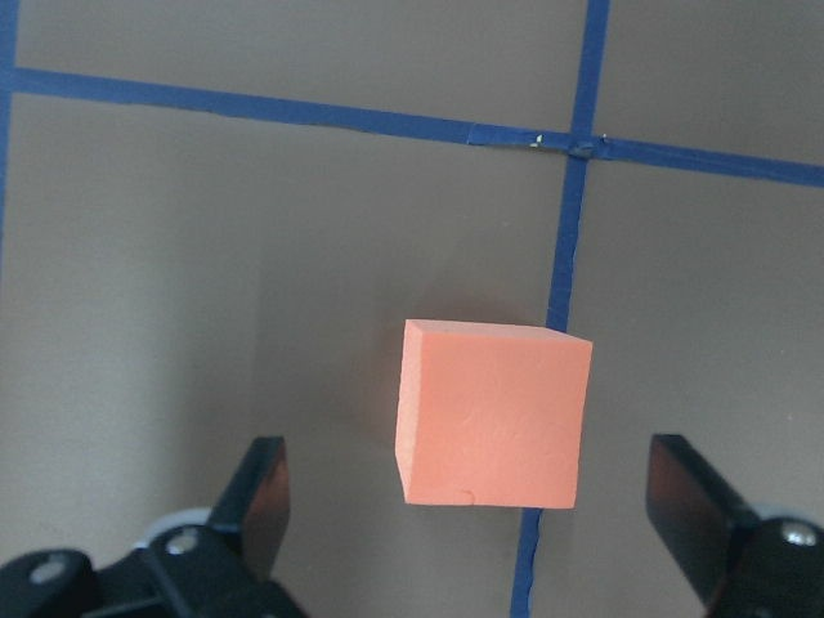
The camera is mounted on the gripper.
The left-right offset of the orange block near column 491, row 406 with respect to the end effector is 1.1 centimeters right.
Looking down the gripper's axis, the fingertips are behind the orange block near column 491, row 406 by 5.2 centimeters.
